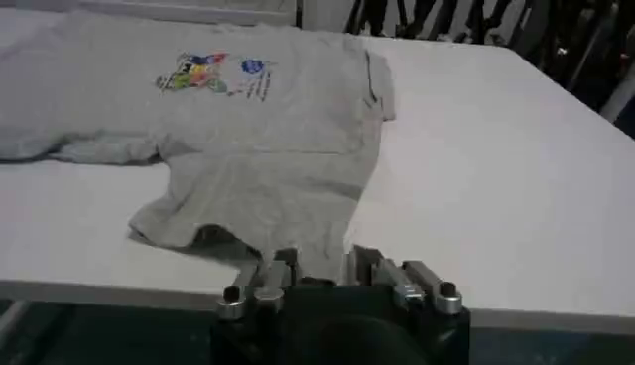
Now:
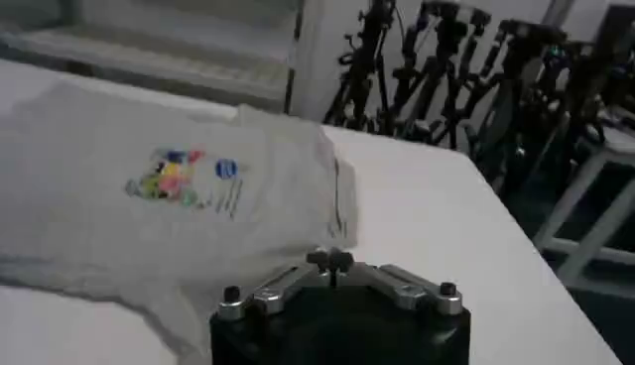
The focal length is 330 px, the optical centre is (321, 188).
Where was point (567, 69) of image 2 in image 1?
out of view
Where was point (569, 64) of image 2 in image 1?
out of view
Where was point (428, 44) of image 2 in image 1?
out of view
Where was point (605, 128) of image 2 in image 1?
out of view
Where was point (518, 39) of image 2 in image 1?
out of view
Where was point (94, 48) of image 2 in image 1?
out of view
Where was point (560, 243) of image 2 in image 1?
hidden
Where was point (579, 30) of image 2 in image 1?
out of view
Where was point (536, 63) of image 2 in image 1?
out of view
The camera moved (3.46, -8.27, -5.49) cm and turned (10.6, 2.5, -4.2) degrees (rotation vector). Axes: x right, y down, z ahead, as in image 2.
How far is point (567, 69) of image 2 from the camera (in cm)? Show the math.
Match in image 1: out of view, so can't triangulate
Estimated depth ≈ 115.0 cm
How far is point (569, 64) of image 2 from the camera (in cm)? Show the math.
Match in image 1: out of view, so can't triangulate
Estimated depth ≈ 115.5 cm
